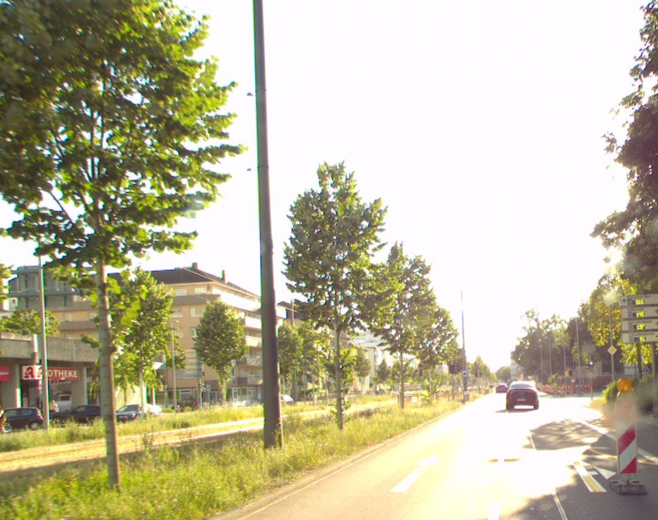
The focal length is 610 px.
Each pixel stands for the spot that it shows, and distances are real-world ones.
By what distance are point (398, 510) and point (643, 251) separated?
16.8 metres

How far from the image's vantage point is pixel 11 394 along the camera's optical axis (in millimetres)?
51077

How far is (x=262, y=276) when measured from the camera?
42.5 ft

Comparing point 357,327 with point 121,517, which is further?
point 357,327

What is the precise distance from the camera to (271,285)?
1287 cm

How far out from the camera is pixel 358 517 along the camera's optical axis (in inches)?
273

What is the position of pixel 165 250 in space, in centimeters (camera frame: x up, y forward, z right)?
(5, 795, -181)

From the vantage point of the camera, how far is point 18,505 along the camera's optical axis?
674 cm

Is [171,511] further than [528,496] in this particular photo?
No

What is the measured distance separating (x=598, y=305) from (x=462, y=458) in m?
29.8

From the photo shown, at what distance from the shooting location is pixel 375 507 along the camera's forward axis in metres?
7.50

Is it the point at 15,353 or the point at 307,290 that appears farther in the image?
the point at 15,353

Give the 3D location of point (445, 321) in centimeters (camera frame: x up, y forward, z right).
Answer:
(-346, 3574, 692)

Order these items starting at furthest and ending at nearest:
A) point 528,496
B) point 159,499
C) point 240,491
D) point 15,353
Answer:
point 15,353, point 240,491, point 528,496, point 159,499

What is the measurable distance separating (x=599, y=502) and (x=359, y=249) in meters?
11.1

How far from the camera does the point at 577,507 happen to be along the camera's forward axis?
7.00 metres

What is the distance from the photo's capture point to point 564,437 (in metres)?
15.8

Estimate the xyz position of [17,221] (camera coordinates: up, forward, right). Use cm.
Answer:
(32, 807, -335)

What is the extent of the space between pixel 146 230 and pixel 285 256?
10.1 meters

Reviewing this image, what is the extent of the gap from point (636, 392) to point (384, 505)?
24405 millimetres

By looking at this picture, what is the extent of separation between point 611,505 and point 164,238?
6.58 m

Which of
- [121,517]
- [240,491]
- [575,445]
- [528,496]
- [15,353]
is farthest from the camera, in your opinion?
[15,353]

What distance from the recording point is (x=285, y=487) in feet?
28.9
